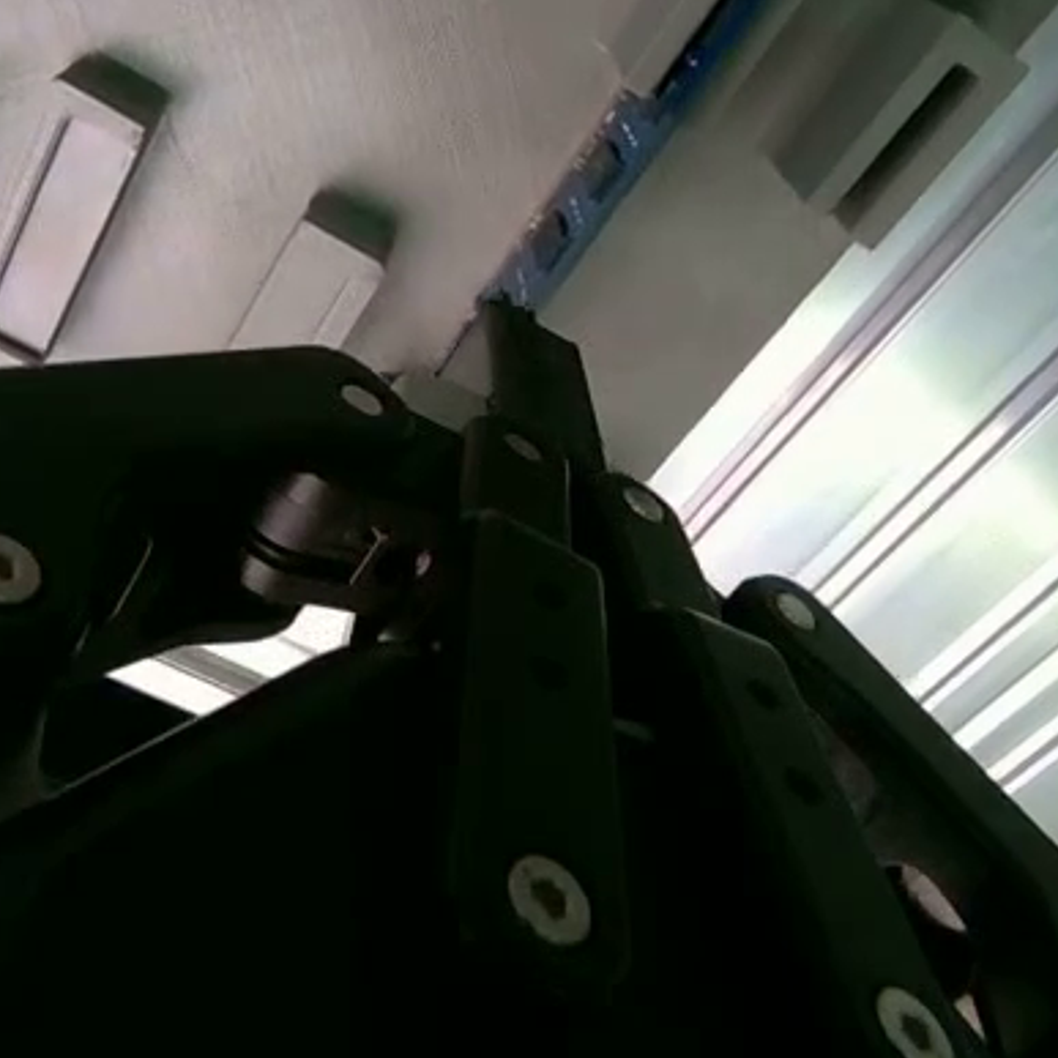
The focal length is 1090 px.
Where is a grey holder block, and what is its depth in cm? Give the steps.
Position in the image: (94, 138)
Edges: (17, 188), (106, 229)
Span in pixels = sqrt((106 - 17)^2 + (229 - 188)^2) = 98 px
Physical span ≈ 1.6 cm
Distance = focal length * physical span / span in pixels = 1090 * 1.6 / 98 = 17.8 cm
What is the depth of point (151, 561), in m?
0.105
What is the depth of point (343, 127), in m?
0.193
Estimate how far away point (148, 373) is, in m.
0.106
